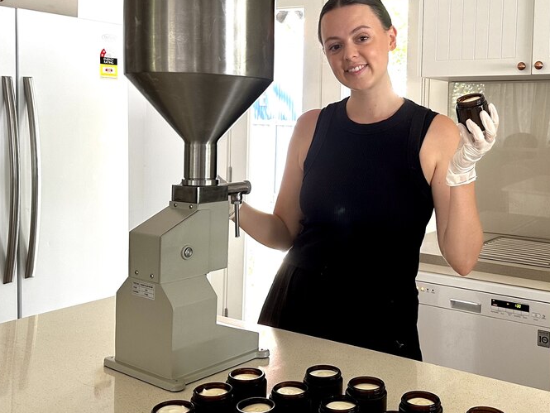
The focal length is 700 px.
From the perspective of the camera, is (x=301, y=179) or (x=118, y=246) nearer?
(x=301, y=179)

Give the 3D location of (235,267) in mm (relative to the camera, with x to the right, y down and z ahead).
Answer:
(-229, 353, 4020)

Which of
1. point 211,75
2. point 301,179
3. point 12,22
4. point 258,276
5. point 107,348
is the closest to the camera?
point 211,75

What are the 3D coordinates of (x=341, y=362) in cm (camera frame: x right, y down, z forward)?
(14, 32, 144)

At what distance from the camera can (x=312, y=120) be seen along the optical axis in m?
1.94

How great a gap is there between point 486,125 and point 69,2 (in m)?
2.84

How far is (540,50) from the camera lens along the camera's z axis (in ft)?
8.71

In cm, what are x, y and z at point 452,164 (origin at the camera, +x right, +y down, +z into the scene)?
(39, -9, 154)

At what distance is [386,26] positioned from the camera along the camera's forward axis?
1822 mm

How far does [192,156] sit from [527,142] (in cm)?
210

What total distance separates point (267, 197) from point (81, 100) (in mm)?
1219

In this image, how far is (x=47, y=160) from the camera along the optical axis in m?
2.95

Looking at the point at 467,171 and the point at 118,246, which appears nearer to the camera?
the point at 467,171

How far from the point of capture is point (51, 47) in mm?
2906

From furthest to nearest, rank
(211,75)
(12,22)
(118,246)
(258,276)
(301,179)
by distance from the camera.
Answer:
(258,276), (118,246), (12,22), (301,179), (211,75)

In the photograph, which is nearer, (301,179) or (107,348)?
(107,348)

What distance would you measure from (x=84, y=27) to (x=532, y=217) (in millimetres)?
2139

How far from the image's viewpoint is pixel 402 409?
106 cm

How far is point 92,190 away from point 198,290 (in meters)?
1.94

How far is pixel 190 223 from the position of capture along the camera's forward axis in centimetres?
135

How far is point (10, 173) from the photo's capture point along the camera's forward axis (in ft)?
9.02

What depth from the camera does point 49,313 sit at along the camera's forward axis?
5.83ft

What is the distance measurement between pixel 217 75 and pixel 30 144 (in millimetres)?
1775
